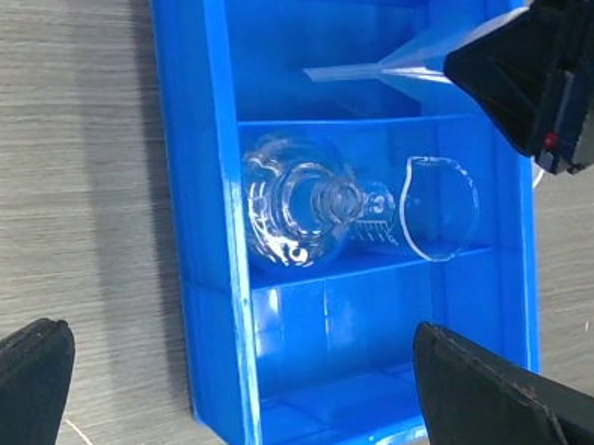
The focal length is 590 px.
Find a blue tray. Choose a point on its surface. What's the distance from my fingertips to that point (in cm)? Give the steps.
Where the fingertips would meet: pixel (241, 330), depth ≈ 14.9 cm
Blue tray: pixel (302, 371), depth ≈ 38.0 cm
Forward = object depth - fingertip depth = 38.0 - 14.9 = 23.1 cm
Right of the fingertips ≈ 3.4 cm
Down from the fingertips ≈ 5.4 cm
Total distance = √(forward² + right² + down²) = √(23.1² + 3.4² + 5.4²) = 24.0 cm
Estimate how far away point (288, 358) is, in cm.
37.5
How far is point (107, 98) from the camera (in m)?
0.319
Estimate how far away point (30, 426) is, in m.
0.121
